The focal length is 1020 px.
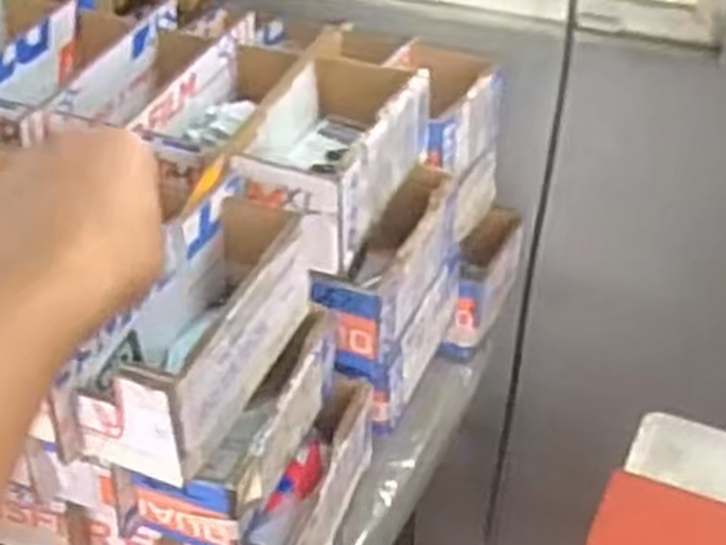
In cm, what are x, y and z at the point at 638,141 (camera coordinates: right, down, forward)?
(23.8, -11.3, 88.9)

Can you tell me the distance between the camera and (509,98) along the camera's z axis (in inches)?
37.50

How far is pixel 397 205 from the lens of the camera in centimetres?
77.5

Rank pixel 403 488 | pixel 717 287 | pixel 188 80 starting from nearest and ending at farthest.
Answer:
1. pixel 188 80
2. pixel 403 488
3. pixel 717 287

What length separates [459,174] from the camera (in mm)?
889

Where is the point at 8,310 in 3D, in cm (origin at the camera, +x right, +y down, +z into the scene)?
(-12.2, 1.3, 34.9)

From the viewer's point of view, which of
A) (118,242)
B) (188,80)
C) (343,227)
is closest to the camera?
(118,242)

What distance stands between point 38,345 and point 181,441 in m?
0.161

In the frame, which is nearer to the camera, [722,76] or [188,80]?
[188,80]

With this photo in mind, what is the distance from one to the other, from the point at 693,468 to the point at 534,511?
35.0 centimetres

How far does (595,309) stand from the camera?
960mm

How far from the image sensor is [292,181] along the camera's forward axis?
2.125ft

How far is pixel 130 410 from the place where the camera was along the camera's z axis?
49.7 centimetres

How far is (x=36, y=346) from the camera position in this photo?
1.178 feet

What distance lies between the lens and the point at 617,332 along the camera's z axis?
970 millimetres

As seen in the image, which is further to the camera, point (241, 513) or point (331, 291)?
point (331, 291)

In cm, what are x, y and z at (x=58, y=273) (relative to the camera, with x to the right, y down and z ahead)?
(-11.2, 0.0, 37.5)

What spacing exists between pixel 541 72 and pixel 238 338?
1.631 ft

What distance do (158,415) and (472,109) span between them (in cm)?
46.0

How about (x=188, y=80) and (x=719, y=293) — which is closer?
(x=188, y=80)

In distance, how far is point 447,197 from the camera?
2.468ft

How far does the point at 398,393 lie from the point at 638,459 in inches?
7.11

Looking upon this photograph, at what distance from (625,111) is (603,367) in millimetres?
250
